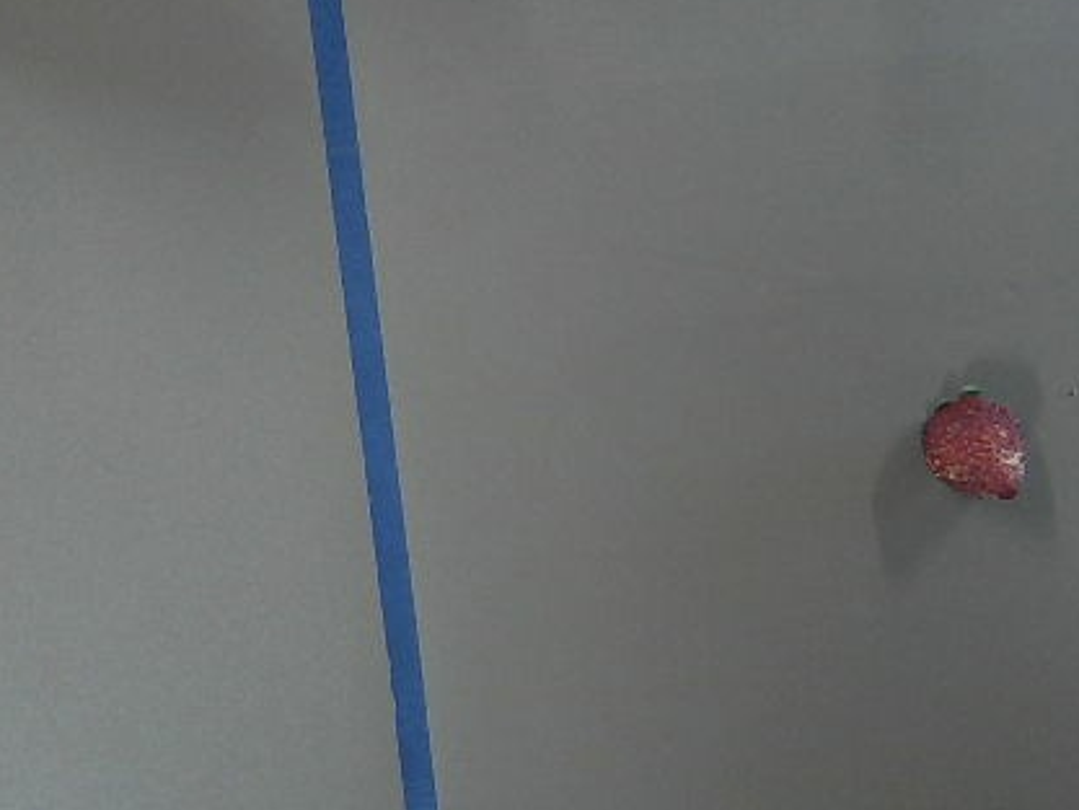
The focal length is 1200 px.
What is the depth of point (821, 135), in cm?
37.8
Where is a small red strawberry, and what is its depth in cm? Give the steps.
Pixel: (971, 436)
Endpoints: (975, 389), (975, 495)
Span in pixels = 495 - 389 = 106 px
True span ≈ 3.3 cm
Depth = focal length × true span / span in pixels = 1200 × 3.3 / 106 = 37.4 cm
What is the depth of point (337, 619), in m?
0.37
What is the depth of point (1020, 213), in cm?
38.7
